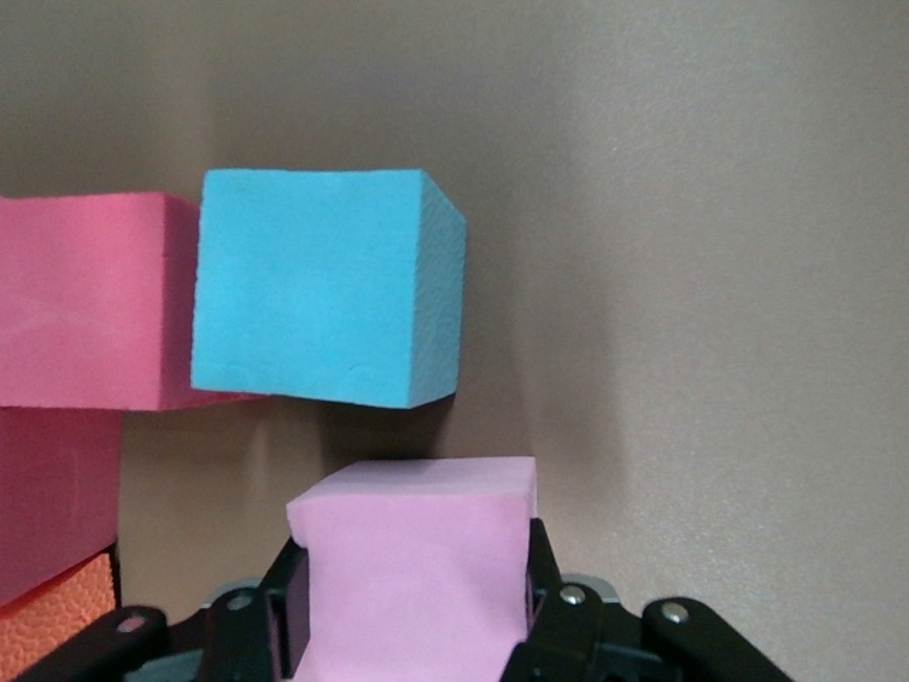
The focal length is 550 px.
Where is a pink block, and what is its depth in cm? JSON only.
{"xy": [418, 543], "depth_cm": 12.9}
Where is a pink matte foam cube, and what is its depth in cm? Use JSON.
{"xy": [95, 269], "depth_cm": 14.9}
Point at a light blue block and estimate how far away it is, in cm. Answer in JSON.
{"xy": [330, 284], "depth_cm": 13.8}
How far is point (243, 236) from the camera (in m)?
0.143
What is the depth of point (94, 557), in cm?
20.4
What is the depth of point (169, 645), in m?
0.107
